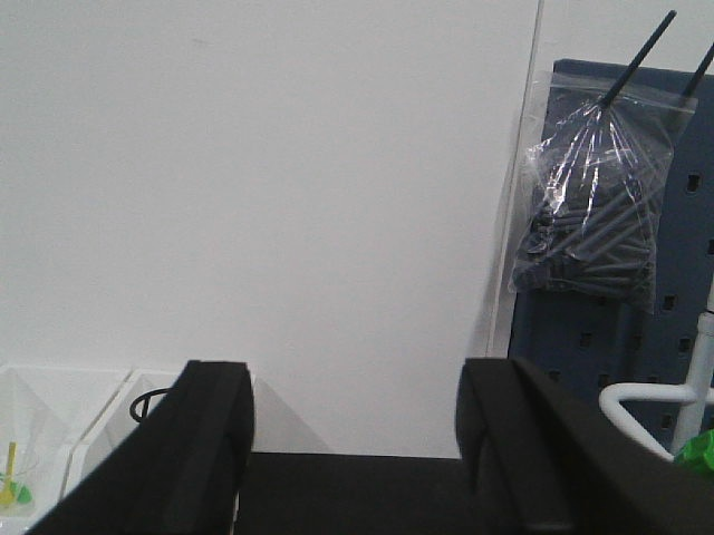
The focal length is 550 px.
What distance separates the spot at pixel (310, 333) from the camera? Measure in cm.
74.2 centimetres
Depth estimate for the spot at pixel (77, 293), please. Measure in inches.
27.8 inches
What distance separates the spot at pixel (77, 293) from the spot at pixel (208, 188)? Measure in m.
0.215 metres
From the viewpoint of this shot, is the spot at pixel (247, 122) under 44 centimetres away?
no
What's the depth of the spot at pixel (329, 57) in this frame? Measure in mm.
669 millimetres
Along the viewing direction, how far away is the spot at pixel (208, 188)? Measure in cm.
69.1 centimetres
